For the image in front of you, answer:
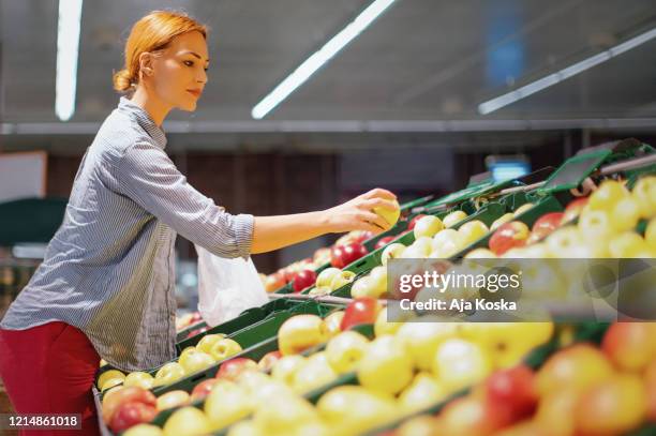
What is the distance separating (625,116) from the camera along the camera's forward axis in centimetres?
1278

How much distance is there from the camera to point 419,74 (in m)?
9.48

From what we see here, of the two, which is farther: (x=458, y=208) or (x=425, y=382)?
(x=458, y=208)

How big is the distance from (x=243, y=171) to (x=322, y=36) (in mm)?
7066

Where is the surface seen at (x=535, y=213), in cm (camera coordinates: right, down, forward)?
(46, -1, 165)

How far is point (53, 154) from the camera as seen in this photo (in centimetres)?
1294

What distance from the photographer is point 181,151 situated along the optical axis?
1337 centimetres

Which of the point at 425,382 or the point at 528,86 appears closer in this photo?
the point at 425,382

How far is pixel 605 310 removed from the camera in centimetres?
116

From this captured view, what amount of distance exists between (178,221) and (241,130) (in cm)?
1084

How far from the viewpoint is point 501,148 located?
1421cm

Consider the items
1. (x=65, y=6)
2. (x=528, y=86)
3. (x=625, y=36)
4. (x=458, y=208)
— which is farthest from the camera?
(x=528, y=86)

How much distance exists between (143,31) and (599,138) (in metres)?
13.3

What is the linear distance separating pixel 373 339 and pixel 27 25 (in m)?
6.41

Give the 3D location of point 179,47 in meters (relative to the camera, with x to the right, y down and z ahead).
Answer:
(-0.37, -0.43, 1.85)

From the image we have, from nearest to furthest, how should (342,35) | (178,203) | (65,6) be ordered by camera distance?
(178,203)
(65,6)
(342,35)

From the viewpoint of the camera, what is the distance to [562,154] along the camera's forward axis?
1388cm

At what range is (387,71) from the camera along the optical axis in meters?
9.20

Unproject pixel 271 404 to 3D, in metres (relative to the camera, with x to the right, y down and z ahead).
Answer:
(-0.08, 0.28, 1.11)

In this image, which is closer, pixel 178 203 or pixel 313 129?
pixel 178 203

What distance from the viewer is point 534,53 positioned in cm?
849

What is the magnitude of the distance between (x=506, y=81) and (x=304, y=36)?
3.79 metres

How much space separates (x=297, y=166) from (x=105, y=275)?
39.8 ft
